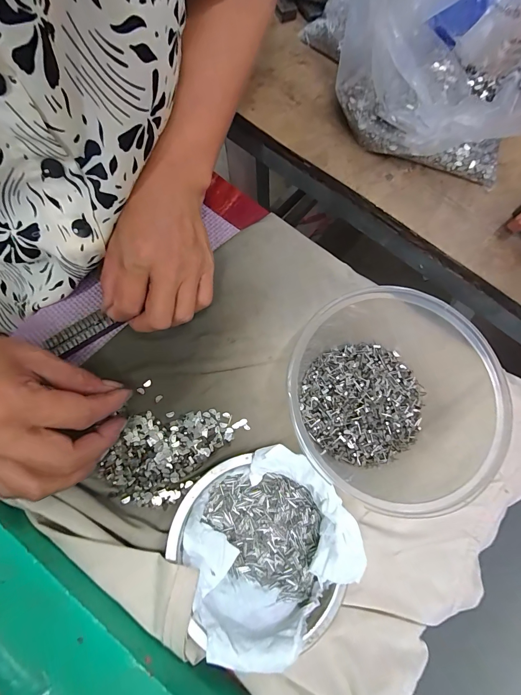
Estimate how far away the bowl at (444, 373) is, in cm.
22.6
